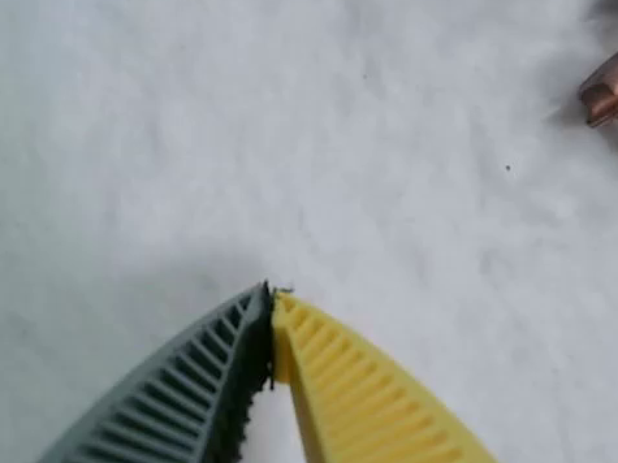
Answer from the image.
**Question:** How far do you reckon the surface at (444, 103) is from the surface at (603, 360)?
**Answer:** Somewhere around 65 mm.

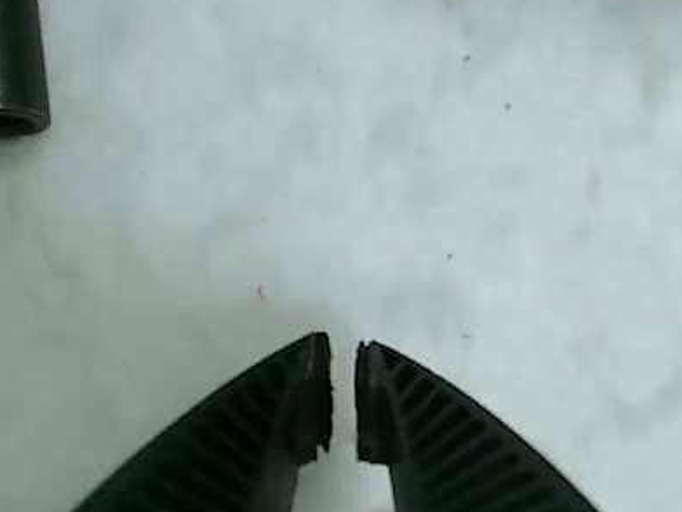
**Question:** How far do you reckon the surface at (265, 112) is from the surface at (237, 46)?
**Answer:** Somewhere around 13 mm.

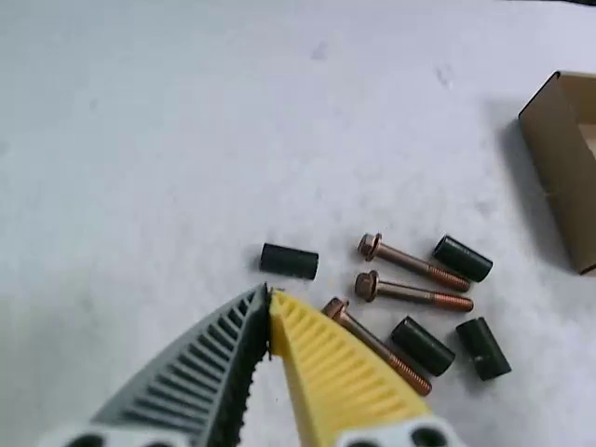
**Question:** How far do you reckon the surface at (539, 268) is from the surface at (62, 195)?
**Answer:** Somewhere around 285 mm.

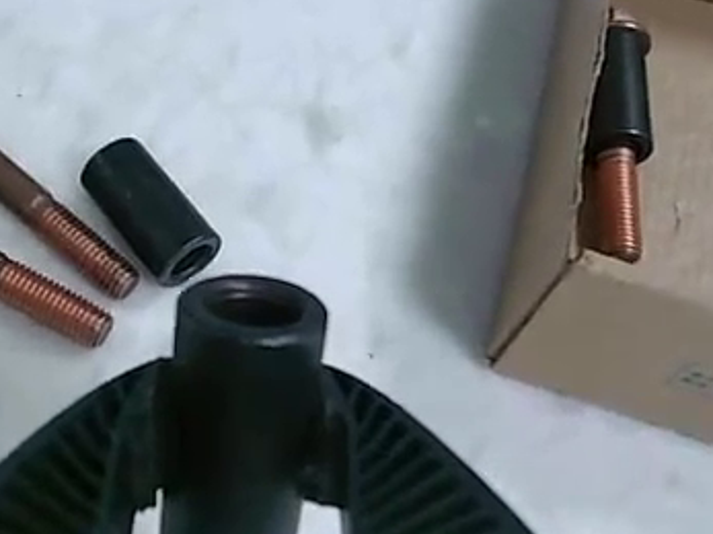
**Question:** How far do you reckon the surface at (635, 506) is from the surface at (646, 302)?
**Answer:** Somewhere around 48 mm.

